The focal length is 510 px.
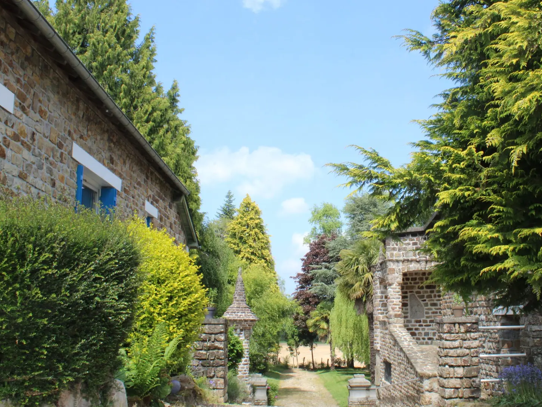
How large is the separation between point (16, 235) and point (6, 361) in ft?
3.05

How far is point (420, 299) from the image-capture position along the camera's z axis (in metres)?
18.6

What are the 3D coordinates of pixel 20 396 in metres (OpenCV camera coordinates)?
(-1.87, 1.44, 3.95)

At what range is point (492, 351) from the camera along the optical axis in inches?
463

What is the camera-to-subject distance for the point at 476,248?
21.4ft

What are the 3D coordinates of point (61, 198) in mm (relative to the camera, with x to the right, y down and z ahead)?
(-2834, -63, 7137)

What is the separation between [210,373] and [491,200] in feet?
19.0

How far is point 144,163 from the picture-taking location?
1077 centimetres

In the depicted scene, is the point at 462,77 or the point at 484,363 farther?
the point at 484,363

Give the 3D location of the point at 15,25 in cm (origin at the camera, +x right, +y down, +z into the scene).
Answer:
(-291, -203, 604)

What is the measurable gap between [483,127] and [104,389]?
5.82 m

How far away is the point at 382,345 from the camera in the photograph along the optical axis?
59.0 ft

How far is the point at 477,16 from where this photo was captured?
8.36 meters

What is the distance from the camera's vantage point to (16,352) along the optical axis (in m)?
3.89

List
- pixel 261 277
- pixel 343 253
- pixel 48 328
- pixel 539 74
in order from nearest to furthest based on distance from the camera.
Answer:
pixel 48 328
pixel 539 74
pixel 343 253
pixel 261 277

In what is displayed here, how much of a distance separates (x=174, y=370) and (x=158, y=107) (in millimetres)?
13283

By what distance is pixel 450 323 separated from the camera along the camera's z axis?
9.07m

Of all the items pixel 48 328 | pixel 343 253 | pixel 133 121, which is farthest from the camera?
pixel 343 253

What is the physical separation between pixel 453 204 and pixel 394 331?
363 inches

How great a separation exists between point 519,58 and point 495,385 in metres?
6.07

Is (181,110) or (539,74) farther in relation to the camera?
(181,110)

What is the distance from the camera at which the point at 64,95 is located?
7.29m

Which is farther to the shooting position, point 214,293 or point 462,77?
point 214,293
